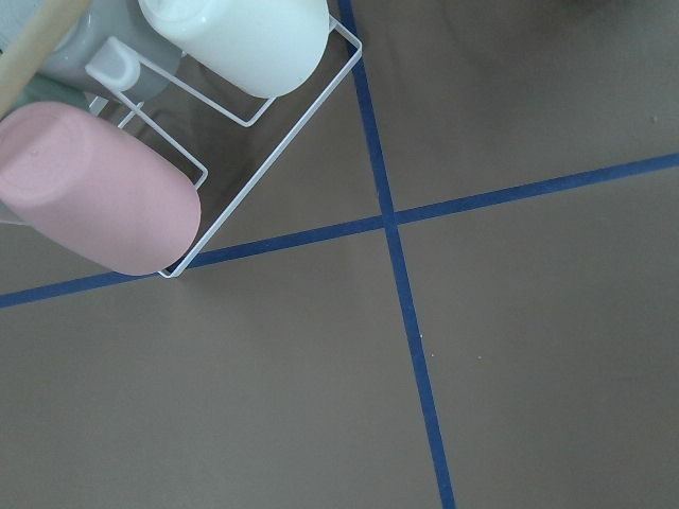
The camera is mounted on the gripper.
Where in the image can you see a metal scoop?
Metal scoop not found.
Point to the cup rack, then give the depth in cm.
[239, 199], 37.3 centimeters
